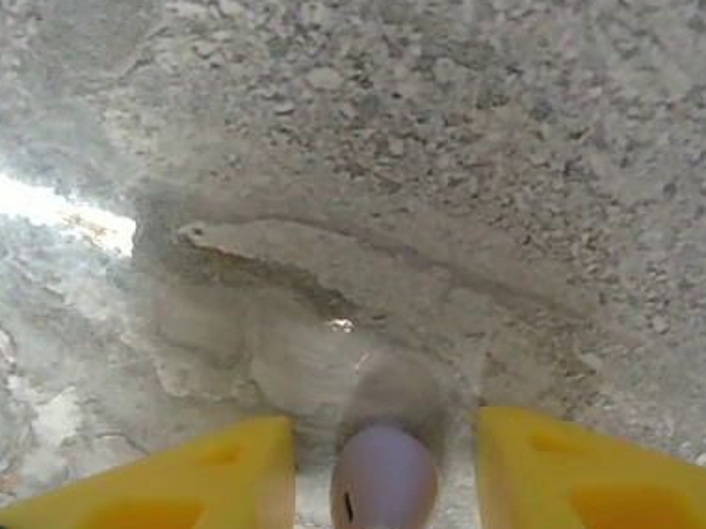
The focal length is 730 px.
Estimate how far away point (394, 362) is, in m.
0.09
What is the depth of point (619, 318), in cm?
8.7
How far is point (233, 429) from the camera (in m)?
0.09
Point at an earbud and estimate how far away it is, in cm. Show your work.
Pixel: (387, 476)
Endpoints: (333, 517), (428, 517)
Size in the image = 428 − 333 = 95 px
True size ≈ 1.1 cm
Distance = focal length × true size ÷ size in the image = 730 × 1.1 ÷ 95 = 8.5 cm
